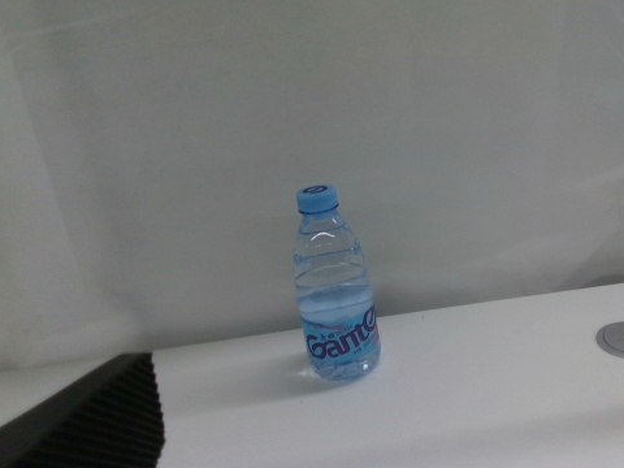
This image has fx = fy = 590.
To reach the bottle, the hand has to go left.
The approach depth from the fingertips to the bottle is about 33.5 cm.
